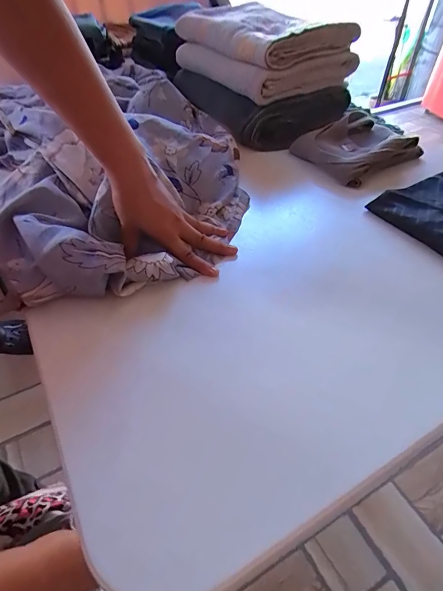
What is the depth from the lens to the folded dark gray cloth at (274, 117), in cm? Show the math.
Edge pixels: (173, 83), (350, 101)
Physical size across the line of sight ~ 38.2 cm
Apparent size = sqrt((350 - 173)**2 + (101 - 83)**2) = 178 px
Focal length ~ 360 px
Depth = focal length * physical size / apparent size = 360 * 38.2 / 178 = 77.3 cm
